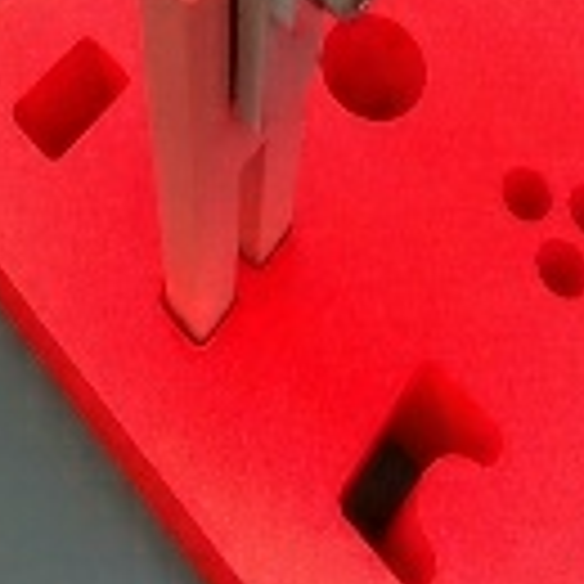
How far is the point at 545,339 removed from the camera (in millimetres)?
206

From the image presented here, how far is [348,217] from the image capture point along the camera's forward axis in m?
0.214

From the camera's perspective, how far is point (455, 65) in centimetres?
23.8

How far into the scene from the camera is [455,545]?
18.4 centimetres

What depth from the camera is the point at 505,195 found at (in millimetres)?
230

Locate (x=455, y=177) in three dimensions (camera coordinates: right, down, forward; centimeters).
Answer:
(5.0, -2.7, 22.2)

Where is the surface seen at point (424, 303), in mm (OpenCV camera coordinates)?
(37, 2, 206)

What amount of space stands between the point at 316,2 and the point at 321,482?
9.9cm

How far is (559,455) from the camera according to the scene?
7.66 inches

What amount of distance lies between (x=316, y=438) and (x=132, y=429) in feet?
0.158

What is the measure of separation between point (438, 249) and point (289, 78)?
0.077m

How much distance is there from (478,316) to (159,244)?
9.2 centimetres

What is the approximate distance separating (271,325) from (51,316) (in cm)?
6.2

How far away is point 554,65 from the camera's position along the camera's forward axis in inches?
9.54

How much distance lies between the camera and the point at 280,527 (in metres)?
0.180

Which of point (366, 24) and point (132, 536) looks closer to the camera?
point (132, 536)

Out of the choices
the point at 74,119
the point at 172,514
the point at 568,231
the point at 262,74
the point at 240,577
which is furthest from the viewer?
the point at 74,119

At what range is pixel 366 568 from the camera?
179 mm

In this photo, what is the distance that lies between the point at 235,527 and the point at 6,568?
0.280ft

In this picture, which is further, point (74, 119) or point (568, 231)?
point (74, 119)

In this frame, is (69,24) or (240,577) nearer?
(240,577)

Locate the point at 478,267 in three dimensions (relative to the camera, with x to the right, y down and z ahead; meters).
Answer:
(0.053, -0.006, 0.212)

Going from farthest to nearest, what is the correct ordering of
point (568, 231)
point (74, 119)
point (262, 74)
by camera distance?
point (74, 119)
point (568, 231)
point (262, 74)
